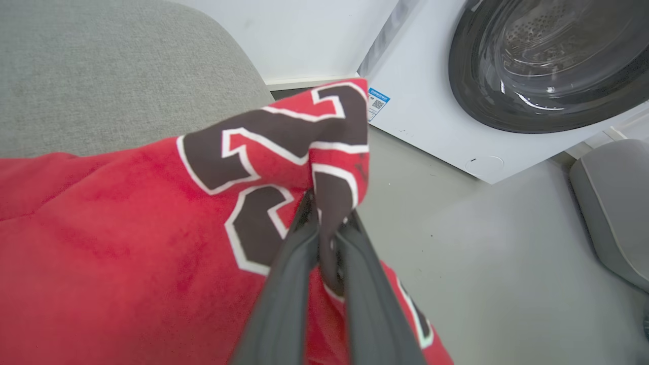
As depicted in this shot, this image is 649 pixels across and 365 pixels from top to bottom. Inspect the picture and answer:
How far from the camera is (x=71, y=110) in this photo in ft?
0.500

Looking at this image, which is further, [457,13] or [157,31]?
[457,13]

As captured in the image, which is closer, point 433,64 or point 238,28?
point 238,28

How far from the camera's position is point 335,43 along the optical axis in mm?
625

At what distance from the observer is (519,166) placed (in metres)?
0.913

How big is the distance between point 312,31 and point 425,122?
0.486 m

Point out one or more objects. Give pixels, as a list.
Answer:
- garment [126, 243]

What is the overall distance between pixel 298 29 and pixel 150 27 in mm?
380

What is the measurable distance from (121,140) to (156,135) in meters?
0.020

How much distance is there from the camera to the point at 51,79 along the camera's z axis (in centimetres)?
15.6

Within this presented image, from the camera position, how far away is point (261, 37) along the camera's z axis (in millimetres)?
508

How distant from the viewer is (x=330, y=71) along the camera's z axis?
0.701 metres

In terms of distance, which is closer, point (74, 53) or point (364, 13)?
point (74, 53)

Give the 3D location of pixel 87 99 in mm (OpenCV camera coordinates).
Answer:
(-159, -54, 160)

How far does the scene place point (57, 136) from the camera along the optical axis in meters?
0.141

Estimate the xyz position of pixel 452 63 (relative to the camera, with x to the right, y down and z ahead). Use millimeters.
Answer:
(339, -306, 640)

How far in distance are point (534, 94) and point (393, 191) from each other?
43.4cm

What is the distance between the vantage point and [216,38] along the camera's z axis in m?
0.261
